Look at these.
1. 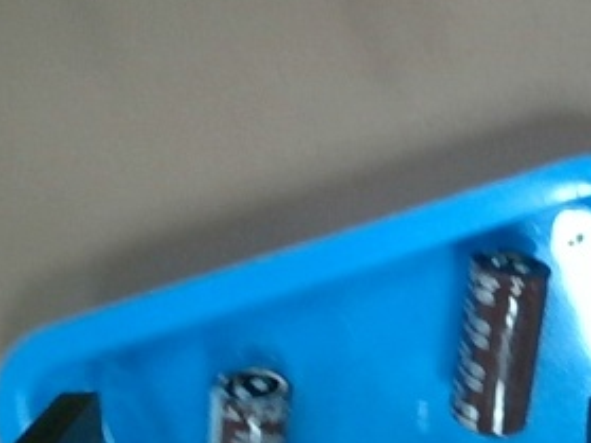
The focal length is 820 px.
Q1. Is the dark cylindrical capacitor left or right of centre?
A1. right

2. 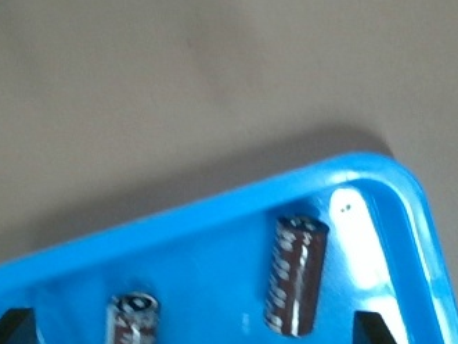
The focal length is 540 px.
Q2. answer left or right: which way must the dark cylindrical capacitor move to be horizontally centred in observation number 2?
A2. left

